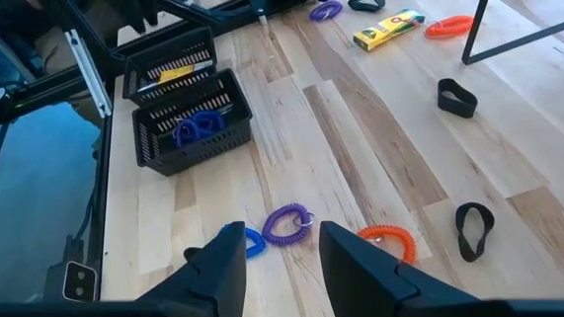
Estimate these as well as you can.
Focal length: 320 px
Question: Operator question: is the orange coil @ (377, 231) on the right of the gripper? (yes/no)
Answer: Yes.

Question: How far must I push the gripper forward so the fingertips line up with the orange coil @ (377, 231)? In meters, please.
Answer: 0.19 m.

